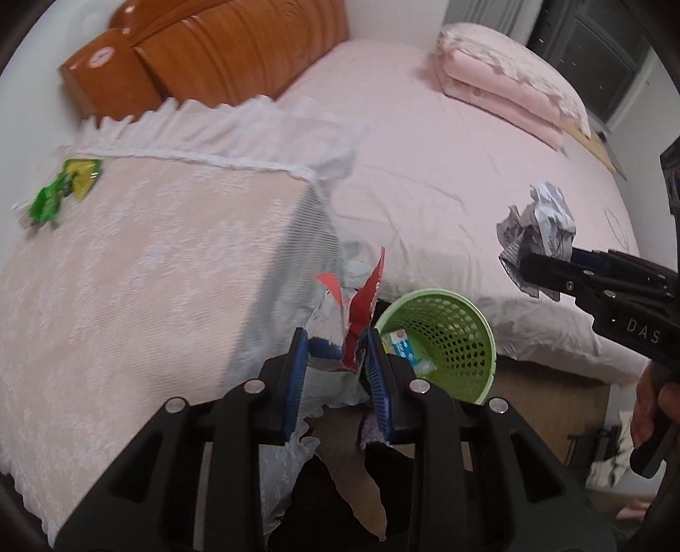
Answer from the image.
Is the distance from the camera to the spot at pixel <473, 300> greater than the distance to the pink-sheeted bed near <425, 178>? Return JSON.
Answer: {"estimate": false}
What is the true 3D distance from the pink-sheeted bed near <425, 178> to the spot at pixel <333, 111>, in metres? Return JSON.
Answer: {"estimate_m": 0.378}
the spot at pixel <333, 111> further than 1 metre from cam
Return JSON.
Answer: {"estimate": false}
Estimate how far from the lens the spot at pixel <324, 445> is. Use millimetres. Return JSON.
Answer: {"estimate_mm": 824}
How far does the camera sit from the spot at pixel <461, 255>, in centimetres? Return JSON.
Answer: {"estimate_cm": 54.3}
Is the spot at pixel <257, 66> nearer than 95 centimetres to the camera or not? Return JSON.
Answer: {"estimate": true}
